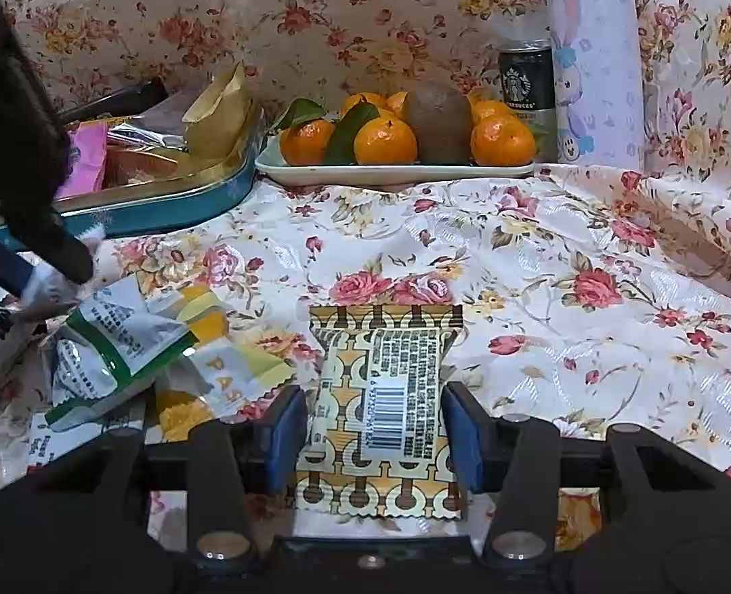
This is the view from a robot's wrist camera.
Q1. Depth-wise, which is further back, point (318, 355) or the fruit plate at (396, 169)? Reply in plain English. Write "None" for anything that's not in the picture.
A1. The fruit plate at (396, 169) is further away.

Q2. dist point (161, 97) to point (250, 120) (cm)? No need to be exact. Reply in plain English.
A2. Roughly 11 cm in a straight line.

Q3. Give the pixel coordinates of the gold-patterned snack packet. Write "None" for anything that's not in the picture.
A3. (383, 409)

